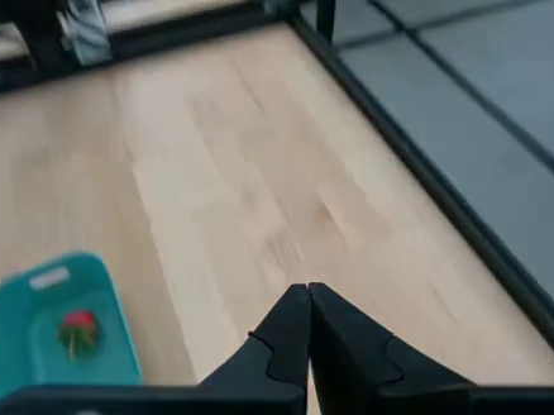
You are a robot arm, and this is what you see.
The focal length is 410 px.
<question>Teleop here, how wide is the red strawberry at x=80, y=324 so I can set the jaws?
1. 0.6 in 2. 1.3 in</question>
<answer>2</answer>
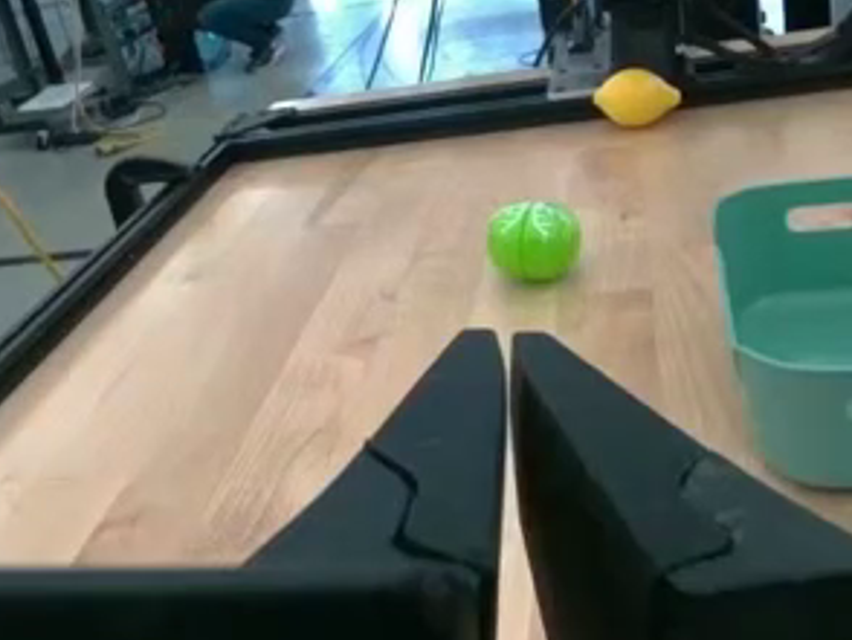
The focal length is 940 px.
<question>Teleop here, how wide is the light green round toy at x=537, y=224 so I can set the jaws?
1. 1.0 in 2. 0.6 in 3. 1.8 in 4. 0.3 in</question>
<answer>3</answer>
